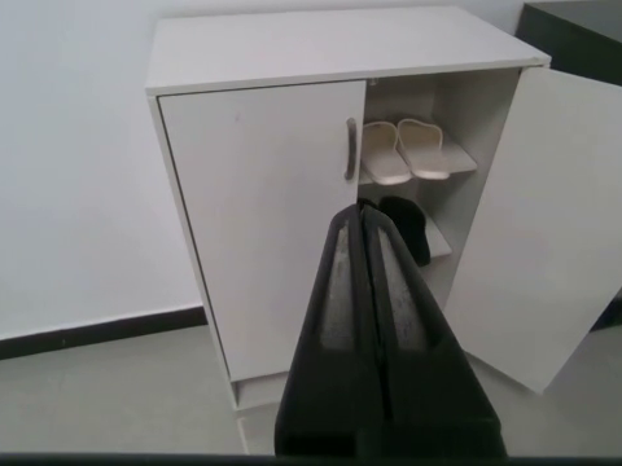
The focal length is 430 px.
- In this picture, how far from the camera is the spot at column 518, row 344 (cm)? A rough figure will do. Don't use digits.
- seventy-six centimetres
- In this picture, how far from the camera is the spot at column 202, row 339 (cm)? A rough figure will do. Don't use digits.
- one hundred four centimetres
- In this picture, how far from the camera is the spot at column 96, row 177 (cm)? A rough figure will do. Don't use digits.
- seventy-six centimetres
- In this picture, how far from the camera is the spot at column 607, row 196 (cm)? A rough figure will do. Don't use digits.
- fifty-three centimetres
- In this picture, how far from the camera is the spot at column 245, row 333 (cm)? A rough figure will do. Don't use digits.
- seventy-one centimetres
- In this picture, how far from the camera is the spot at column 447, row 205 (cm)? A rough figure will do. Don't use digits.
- seventy-nine centimetres
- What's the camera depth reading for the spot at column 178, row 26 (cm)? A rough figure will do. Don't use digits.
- fifty-eight centimetres
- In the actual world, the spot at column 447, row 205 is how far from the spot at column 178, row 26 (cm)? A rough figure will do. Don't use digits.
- fifty-four centimetres
